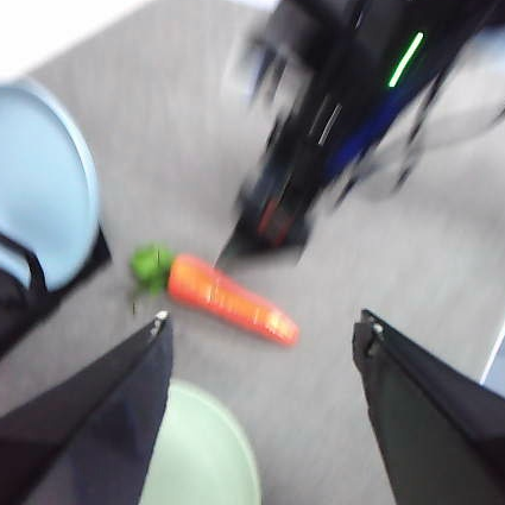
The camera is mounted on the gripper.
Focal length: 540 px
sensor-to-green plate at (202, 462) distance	0.436 metres
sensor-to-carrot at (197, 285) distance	0.522 metres
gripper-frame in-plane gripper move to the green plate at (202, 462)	left: 0.051 metres; down: 0.264 metres
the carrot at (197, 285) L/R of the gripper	left
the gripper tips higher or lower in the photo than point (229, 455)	higher
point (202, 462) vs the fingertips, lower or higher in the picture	lower
